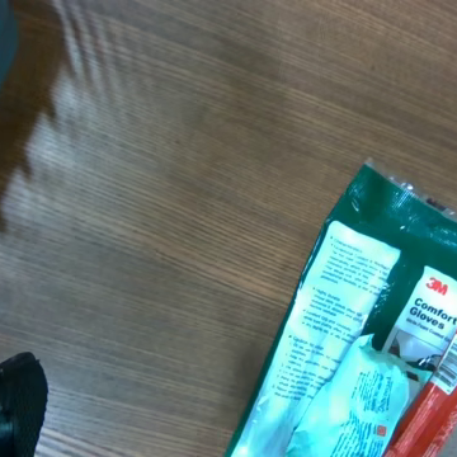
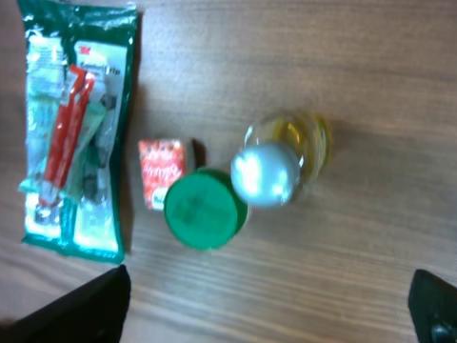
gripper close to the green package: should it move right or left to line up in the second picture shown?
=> left
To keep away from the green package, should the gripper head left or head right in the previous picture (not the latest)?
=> left
